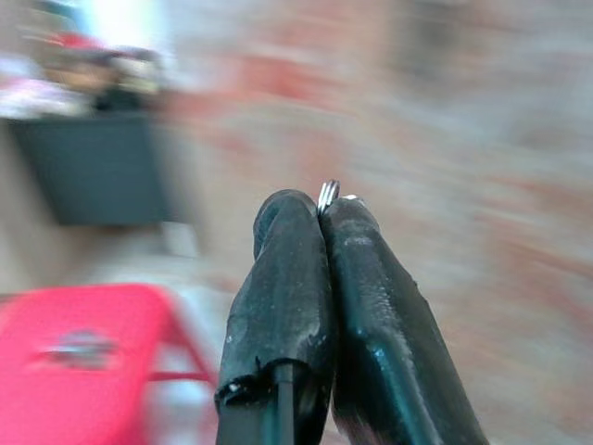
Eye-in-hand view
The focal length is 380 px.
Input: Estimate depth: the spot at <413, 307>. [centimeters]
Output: 5.8 cm
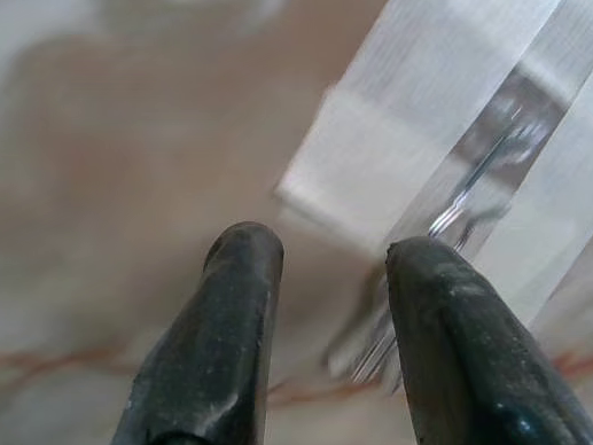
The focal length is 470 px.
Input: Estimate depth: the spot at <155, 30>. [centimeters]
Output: 9.0 cm
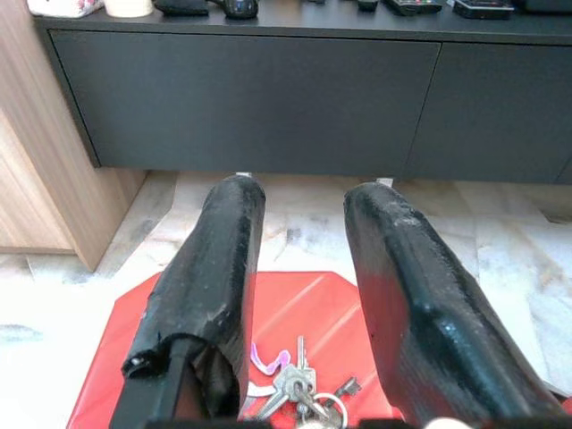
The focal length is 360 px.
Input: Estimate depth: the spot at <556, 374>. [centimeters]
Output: 74.9 cm
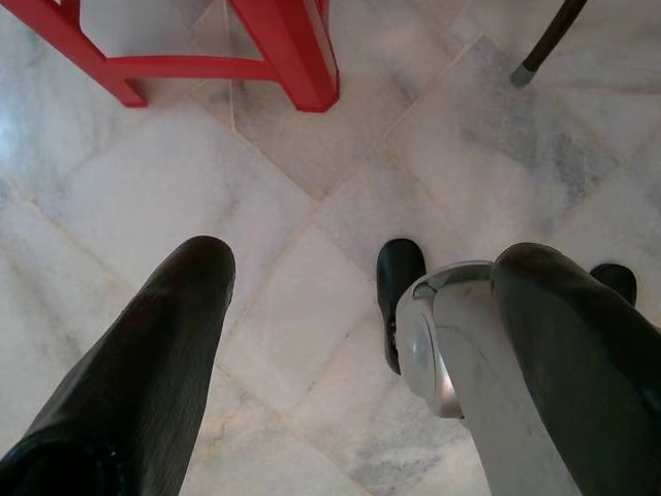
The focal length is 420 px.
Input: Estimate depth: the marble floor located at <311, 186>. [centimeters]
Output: 61.8 cm
